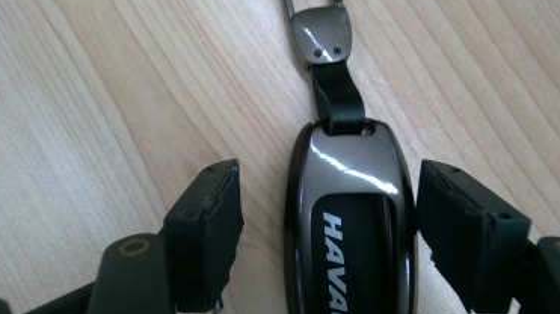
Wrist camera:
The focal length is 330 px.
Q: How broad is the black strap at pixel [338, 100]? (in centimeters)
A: 1.5 centimeters.
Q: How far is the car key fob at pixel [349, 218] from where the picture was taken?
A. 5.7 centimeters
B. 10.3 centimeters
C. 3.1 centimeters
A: B.
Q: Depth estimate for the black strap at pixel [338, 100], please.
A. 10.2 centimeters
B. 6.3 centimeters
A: A.
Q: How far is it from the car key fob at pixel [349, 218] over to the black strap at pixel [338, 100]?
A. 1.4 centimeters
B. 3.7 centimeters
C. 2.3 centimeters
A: B.
